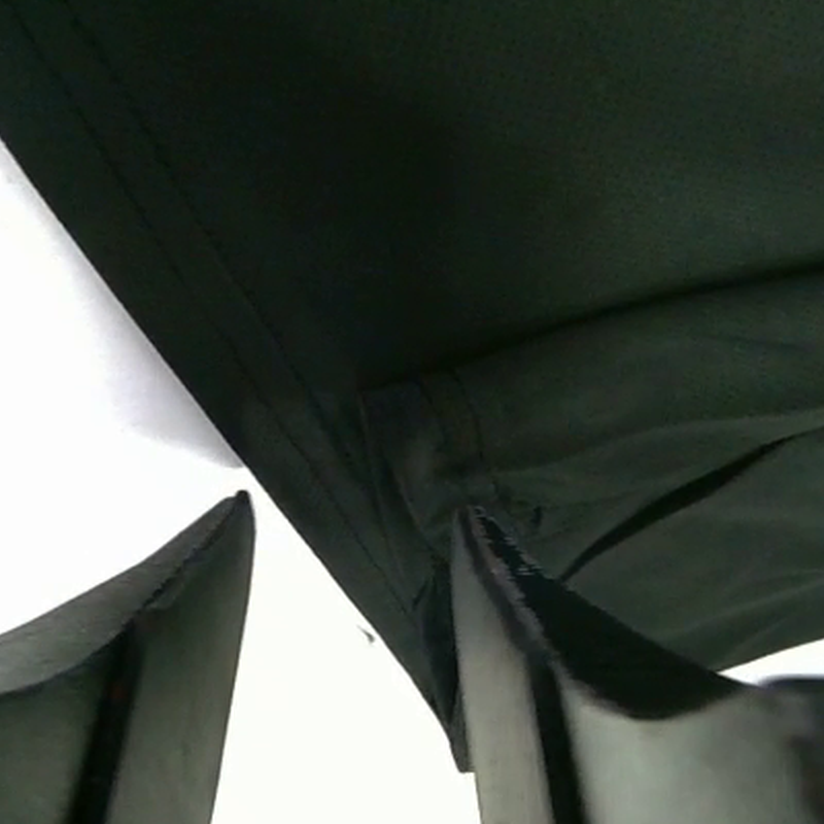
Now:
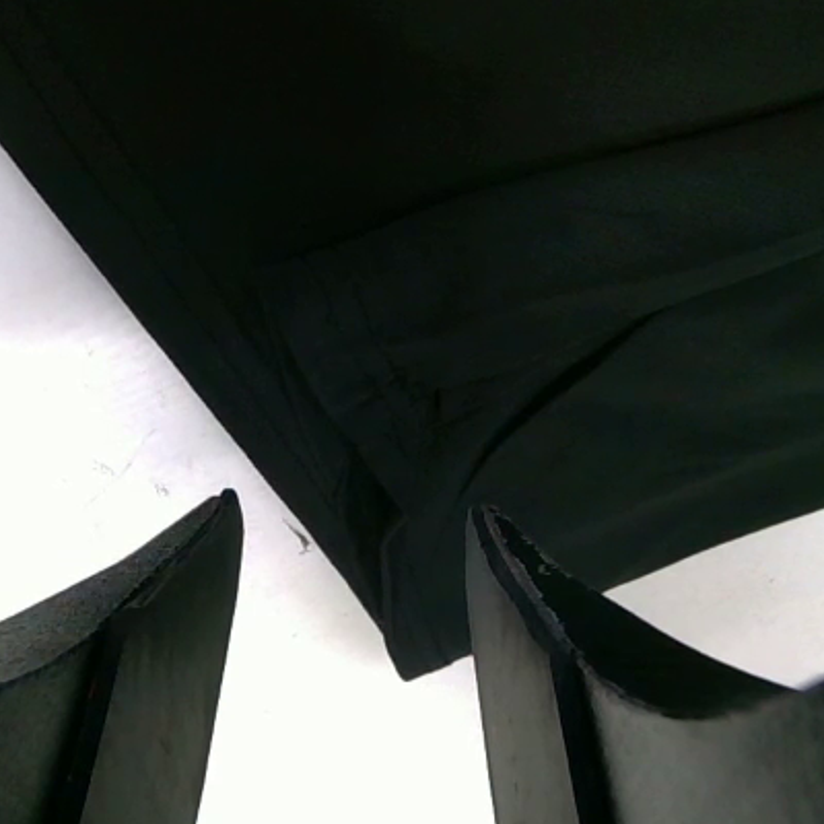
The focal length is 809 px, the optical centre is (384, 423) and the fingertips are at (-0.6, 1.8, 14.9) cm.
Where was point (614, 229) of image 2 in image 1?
[758, 359]
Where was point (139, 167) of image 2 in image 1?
[240, 279]
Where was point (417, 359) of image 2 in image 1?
[523, 479]
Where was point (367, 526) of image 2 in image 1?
[445, 635]
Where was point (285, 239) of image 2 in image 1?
[395, 357]
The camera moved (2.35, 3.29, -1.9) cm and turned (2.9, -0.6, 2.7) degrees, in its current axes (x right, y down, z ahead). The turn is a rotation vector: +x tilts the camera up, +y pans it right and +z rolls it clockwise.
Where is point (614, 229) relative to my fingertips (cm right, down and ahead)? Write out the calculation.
Same point in image 1: (758, 359)
Lens distortion: small
Without the rotation = (758, 359) rotated by (-2.9, 0.6, -2.7) degrees = (765, 382)
Shift in y = 382 − 229 = 153 px
Pixels from centre = 382 − 423 = -41 px
Depth = (focal length × move down − pixels from centre × move ahead) / shift = (809 × 3.29 − (-41) × (-1.9)) / 153 = (2661.61 − 77.9) / 153 = 2583.71 / 153 = 16.9 cm
Right of the camera = (x − centre x) × depth / focal length = (614 − 384) × 16.9 / 809 = 4.8 cm
Down from the camera = (y − centre y) × depth / focal length = (229 − 423) × 16.9 / 809 = -4.1 cm
Offset = (right, down, depth) − fingertips = (4.8, -4.1, 16.9) − (-0.6, 1.8, 14.9) = (5.4, -5.9, 2.0) cm
Would the fingertips close on that exact spot? no
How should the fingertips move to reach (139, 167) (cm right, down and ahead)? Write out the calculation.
Same point in image 1: (240, 279)
Lens distortion: small
Without the rotation = (240, 279) rotated by (-2.9, 0.6, -2.7) degrees = (244, 328)
Shift in y = 328 − 167 = 161 px
Pixels from centre = 328 − 423 = -95 px
Depth = (focal length × move down − pixels from centre × move ahead) / shift = (809 × 3.29 − (-95) × (-1.9)) / 161 = (2661.61 − 180.5) / 161 = 2481.11 / 161 = 15.4 cm
Right of the camera = (x − centre x) × depth / focal length = (139 − 384) × 15.4 / 809 = -4.7 cm
Down from the camera = (y − centre y) × depth / focal length = (167 − 423) × 15.4 / 809 = -4.9 cm
Offset = (right, down, depth) − fingertips = (-4.7, -4.9, 15.4) − (-0.6, 1.8, 14.9) = (-4.1, -6.7, 0.5) cm
Would the fingertips close on that exact spot? no
